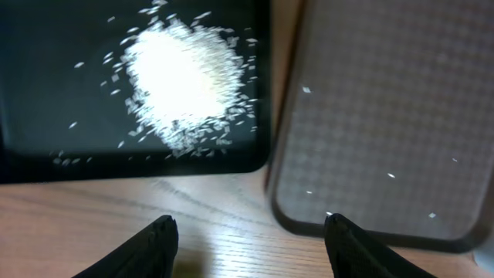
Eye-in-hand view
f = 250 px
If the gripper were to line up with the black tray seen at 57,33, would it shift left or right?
left
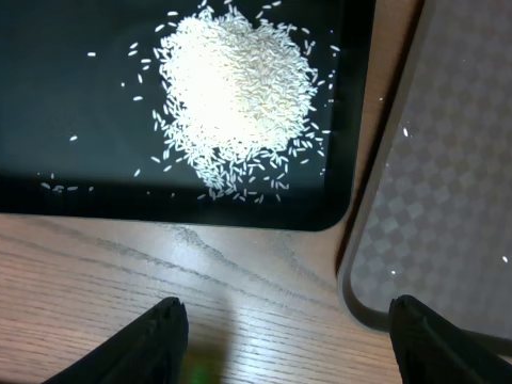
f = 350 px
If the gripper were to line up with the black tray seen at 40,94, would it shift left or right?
left
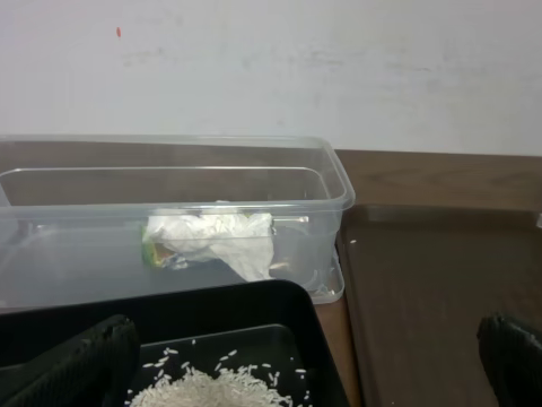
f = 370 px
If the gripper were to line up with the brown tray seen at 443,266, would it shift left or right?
right
